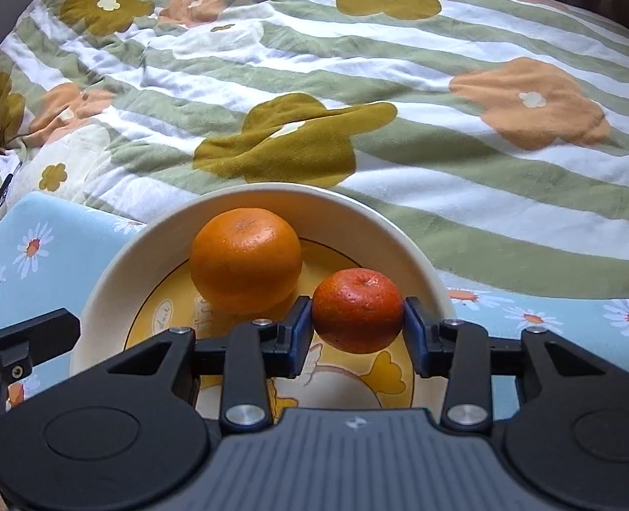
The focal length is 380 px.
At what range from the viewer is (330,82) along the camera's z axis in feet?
2.017

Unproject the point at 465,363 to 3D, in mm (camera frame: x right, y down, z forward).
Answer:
(32, 24, 76)

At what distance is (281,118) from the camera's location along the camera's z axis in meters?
0.575

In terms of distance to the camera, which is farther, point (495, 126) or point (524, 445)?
point (495, 126)

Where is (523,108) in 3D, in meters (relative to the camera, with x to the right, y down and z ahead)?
(0.338, -0.235, 0.510)

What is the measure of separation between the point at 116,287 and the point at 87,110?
0.745 metres

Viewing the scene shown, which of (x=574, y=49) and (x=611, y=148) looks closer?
(x=611, y=148)

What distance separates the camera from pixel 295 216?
214mm

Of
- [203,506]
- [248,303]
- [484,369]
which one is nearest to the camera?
[203,506]

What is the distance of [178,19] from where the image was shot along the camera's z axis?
88.0cm

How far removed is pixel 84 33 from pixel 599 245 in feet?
4.189

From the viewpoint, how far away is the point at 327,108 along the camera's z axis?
58.2 cm

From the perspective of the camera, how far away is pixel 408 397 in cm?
16.9

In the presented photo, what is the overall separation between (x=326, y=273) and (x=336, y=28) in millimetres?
706

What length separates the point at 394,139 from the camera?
1.597 feet

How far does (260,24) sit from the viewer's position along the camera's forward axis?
740mm

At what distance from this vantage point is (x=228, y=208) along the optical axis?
21.7cm

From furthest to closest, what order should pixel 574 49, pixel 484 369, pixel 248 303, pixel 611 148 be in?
pixel 574 49, pixel 611 148, pixel 248 303, pixel 484 369

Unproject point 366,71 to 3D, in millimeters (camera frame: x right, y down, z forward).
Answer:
(88, -327, 612)

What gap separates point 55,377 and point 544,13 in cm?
109.6

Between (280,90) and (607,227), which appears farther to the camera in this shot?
(280,90)

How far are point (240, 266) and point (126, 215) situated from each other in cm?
42.1

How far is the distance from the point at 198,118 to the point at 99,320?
0.522 meters
